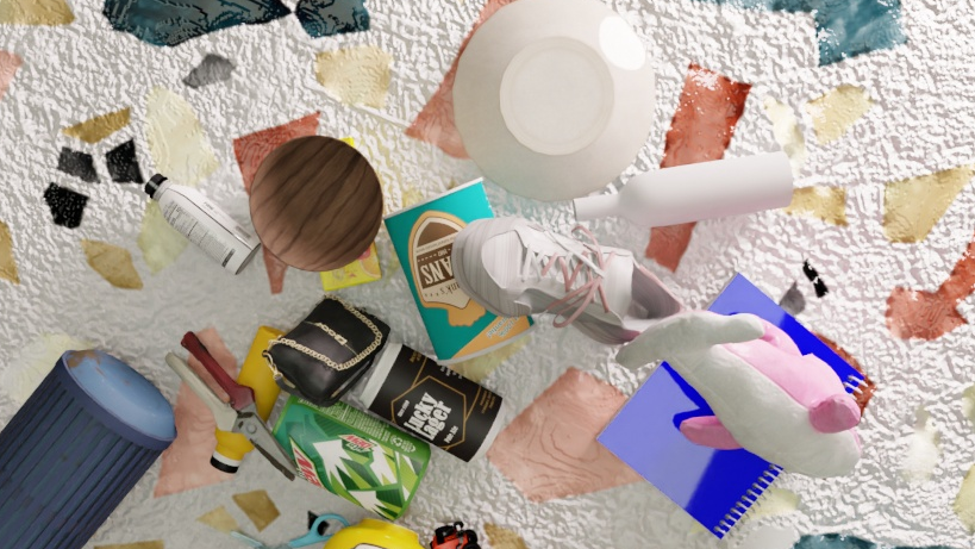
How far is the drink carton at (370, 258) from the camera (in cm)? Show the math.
Edges: (341, 138), (371, 282)
True size across the view ≈ 13.7 cm
Size in pixels = sqrt((371 - 341)^2 + (282 - 138)^2) = 147 px
Focal length ≈ 1090 px
Distance from the camera = focal length * true size / size in pixels = 1090 * 13.7 / 147 = 101.6 cm
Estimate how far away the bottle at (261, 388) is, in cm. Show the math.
Edges: (279, 329), (225, 472)
True size across the view ≈ 14.7 cm
Size in pixels = sqrt((279 - 225)^2 + (472 - 329)^2) = 153 px
Distance from the camera = focal length * true size / size in pixels = 1090 * 14.7 / 153 = 104.7 cm
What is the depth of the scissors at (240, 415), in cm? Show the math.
Edges: (170, 353), (297, 477)
True size across the view ≈ 16.5 cm
Size in pixels = sqrt((297 - 170)^2 + (477 - 353)^2) = 177 px
Distance from the camera = focal length * true size / size in pixels = 1090 * 16.5 / 177 = 101.6 cm
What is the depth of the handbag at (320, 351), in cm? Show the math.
Edges: (287, 390), (366, 311)
True size across the view ≈ 10.5 cm
Size in pixels = sqrt((366 - 287)^2 + (390 - 311)^2) = 112 px
Distance from the camera = focal length * true size / size in pixels = 1090 * 10.5 / 112 = 102.2 cm
